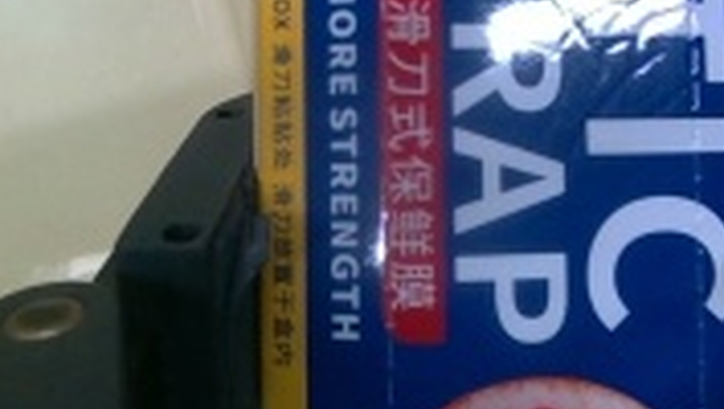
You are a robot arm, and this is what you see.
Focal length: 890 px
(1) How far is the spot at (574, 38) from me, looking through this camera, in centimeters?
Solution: 8.2 cm
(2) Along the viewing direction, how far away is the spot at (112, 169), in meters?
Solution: 0.347 m
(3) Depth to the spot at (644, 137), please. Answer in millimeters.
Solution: 83 mm
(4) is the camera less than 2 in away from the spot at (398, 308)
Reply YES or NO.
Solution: NO
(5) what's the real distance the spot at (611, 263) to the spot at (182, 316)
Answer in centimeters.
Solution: 3.9 cm
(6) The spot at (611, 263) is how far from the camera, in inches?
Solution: 3.3 in
